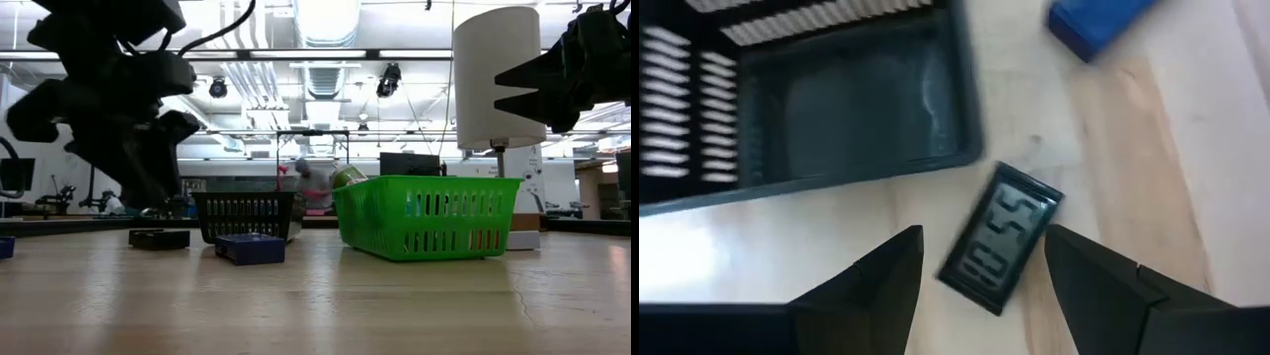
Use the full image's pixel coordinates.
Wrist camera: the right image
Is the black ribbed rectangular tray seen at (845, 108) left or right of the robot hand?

Left, that's it.

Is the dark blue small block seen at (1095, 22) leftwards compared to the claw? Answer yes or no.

no

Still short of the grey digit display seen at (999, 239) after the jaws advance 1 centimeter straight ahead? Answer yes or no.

yes

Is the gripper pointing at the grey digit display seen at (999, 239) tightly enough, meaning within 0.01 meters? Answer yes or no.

no

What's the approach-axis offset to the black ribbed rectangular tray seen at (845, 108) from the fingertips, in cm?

8.3 centimeters forward.

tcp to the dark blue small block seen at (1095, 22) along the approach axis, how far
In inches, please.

2.7 inches more.

